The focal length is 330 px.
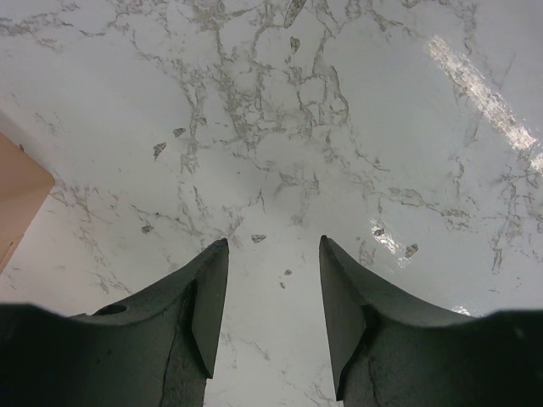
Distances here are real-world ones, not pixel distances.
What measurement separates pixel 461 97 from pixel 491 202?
0.067 metres

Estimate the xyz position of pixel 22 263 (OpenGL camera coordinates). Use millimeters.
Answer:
(-218, -50, -282)

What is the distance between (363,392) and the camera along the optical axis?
0.256 feet

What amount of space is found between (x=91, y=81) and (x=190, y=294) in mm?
198

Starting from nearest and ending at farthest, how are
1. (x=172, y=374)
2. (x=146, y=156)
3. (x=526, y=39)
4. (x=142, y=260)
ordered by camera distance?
(x=172, y=374)
(x=526, y=39)
(x=146, y=156)
(x=142, y=260)

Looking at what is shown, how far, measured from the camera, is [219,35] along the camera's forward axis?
198mm

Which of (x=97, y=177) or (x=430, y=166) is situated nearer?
(x=430, y=166)

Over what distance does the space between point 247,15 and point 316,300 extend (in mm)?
195

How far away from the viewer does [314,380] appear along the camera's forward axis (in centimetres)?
27.2

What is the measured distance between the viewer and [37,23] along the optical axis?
0.213m

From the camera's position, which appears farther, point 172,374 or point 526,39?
point 526,39

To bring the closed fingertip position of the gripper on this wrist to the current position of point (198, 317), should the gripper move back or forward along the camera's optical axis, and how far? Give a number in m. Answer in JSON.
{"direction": "back", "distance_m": 0.058}

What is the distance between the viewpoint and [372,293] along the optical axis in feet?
0.277

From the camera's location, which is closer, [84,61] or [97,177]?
[84,61]

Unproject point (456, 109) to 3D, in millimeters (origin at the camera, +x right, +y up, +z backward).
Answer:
(103, 55, -190)

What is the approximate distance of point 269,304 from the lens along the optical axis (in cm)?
25.5

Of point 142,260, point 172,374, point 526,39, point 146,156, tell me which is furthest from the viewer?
point 142,260

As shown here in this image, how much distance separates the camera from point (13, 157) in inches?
9.34

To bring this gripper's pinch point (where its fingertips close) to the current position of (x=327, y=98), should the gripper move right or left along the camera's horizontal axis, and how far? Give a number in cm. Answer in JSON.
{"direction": "right", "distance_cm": 3.3}

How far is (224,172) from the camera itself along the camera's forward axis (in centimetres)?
22.5

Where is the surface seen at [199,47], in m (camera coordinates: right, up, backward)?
(-0.047, 0.096, -0.202)

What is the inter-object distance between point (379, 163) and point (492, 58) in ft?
0.264

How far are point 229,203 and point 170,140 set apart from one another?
58 millimetres

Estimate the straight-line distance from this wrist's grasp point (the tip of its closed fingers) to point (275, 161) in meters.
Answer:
0.082

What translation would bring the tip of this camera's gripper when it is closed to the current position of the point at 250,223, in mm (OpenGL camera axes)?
(-16, 5, -85)

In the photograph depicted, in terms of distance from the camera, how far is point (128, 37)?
0.678 ft

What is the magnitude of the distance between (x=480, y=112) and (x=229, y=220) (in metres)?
0.170
